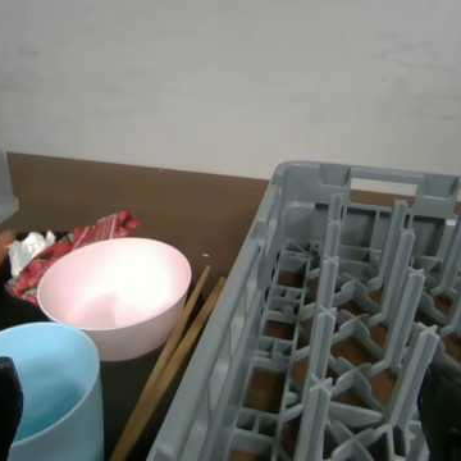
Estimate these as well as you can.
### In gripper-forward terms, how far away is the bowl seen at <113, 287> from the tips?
About 25.3 centimeters along the axis.

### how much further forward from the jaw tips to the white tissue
It's 29.6 centimeters.

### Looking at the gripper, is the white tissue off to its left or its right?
Left, no doubt.

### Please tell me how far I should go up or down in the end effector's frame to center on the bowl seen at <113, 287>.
Move the gripper 13.7 centimeters down.

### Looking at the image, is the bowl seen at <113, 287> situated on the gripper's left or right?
Left!

